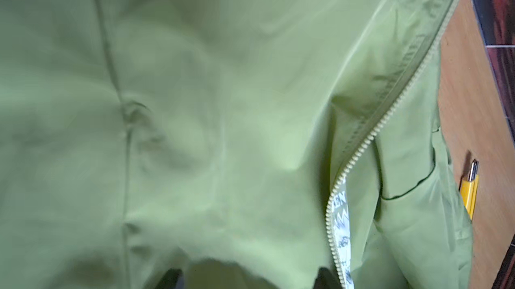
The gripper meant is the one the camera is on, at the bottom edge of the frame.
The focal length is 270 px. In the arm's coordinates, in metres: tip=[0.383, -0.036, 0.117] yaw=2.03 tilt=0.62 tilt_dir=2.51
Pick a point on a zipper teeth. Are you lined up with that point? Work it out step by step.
Zipper teeth: pixel (364, 142)
Spot straight below the gripper: (166, 195)
Offset right in the image ≈ 0.126 m
Offset up in the image ≈ 0.024 m
Image right, in the arm's axes = (cos(yaw), sin(yaw)) = (cos(2.03), sin(2.03)) = (-0.443, 0.896)
Image up, in the arm's axes = (-sin(yaw), cos(yaw)) = (-0.896, -0.443)
Move = offset right · image right + offset up · image up = 0.126 · (-0.443, 0.896) + 0.024 · (-0.896, -0.443) = (-0.077, 0.102) m
Goal = tip + move = (0.383, -0.036) + (-0.077, 0.102) = (0.306, 0.066) m
Distance to move = √((-0.077)² + 0.102²) = 0.128 m
Lined up (within 0.02 m)? 0.128 ≥ 0.02, so no
